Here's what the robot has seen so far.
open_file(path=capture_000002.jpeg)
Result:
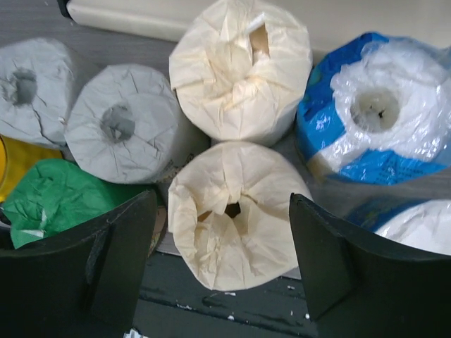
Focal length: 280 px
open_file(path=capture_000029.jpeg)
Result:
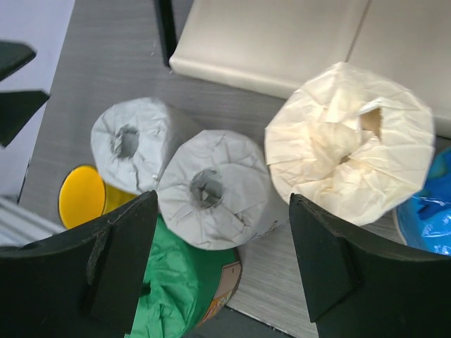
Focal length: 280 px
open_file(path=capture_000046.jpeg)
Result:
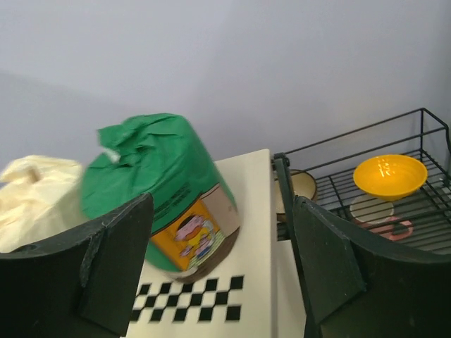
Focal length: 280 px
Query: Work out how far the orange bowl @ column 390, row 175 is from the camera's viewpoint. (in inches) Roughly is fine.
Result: 22in.
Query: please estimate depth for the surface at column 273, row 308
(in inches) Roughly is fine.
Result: 8in.
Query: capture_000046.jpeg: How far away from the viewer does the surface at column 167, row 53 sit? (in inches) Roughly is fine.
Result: 20in.
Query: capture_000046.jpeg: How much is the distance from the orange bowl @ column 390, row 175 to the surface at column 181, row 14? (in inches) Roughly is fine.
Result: 20in.
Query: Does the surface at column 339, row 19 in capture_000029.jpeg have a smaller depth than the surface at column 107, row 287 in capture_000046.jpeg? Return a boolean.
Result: False
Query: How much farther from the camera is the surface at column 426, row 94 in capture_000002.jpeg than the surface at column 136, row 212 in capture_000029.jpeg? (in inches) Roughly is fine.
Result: 2in.
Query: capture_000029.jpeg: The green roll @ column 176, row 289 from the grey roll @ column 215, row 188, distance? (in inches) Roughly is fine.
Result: 4in.
